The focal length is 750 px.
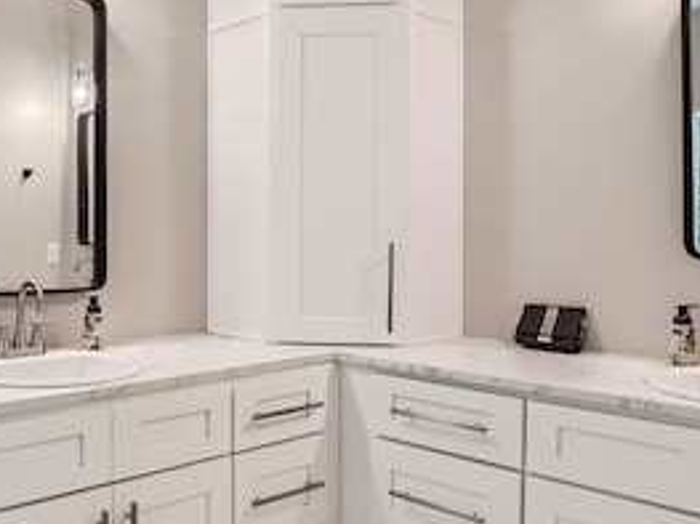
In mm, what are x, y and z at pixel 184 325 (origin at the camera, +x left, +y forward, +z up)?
(583, 2565, -223)

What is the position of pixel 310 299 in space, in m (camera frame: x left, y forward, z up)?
(0.15, 2.46, -0.12)

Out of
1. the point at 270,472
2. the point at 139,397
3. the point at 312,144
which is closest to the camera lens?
the point at 139,397

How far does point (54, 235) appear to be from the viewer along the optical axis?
2.13m

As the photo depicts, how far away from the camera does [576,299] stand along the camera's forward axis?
2.53 meters

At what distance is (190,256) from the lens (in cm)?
257

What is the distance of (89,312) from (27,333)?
22 centimetres

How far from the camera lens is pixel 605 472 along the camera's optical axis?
187 centimetres

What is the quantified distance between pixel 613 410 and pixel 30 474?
1.29m

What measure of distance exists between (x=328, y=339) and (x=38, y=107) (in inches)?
45.6

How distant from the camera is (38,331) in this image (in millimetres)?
2029

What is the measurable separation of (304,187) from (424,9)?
0.70m

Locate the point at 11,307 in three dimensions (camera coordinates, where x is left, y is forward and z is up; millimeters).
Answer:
(992, 2054, -136)

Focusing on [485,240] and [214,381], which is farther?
[485,240]

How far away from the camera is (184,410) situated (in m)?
1.85

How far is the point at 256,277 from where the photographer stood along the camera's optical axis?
8.12ft

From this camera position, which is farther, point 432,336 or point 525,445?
point 432,336

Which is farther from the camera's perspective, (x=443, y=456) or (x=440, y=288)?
(x=440, y=288)

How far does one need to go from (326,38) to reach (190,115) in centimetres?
53

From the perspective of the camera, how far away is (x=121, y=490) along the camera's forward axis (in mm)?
1700

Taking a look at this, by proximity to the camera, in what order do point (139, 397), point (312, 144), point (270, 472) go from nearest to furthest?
1. point (139, 397)
2. point (270, 472)
3. point (312, 144)

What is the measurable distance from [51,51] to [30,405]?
1.14 meters

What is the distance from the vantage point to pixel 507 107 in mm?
2647
